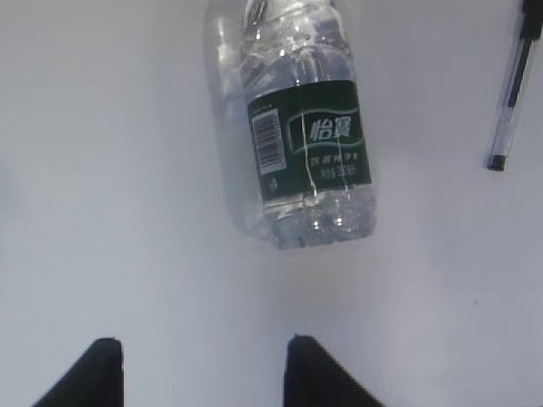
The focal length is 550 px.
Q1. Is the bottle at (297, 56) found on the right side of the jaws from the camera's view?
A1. Yes.

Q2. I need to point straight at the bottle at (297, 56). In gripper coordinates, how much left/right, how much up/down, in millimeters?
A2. right: 49 and up: 56

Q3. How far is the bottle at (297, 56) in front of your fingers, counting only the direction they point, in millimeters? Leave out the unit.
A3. 192

